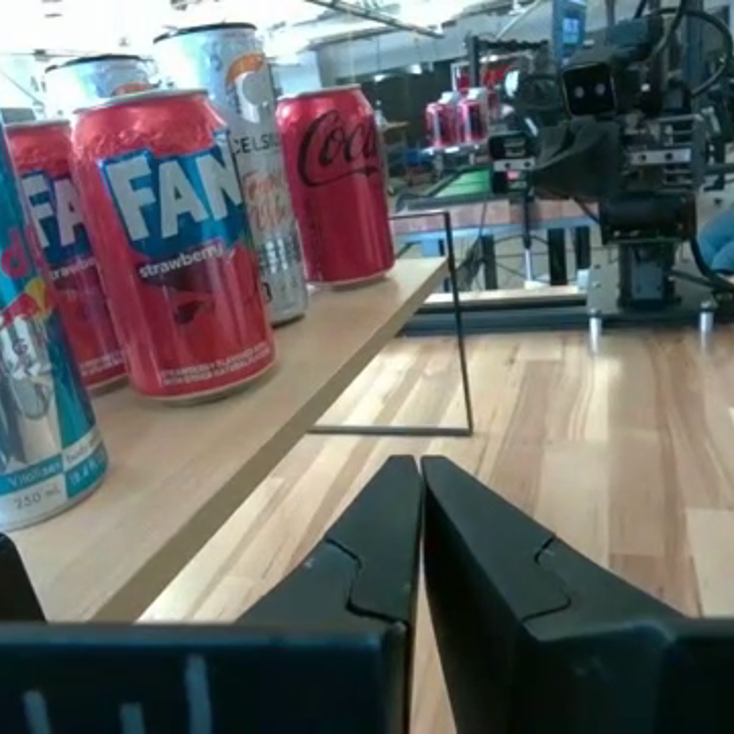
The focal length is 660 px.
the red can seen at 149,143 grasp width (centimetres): 5.8
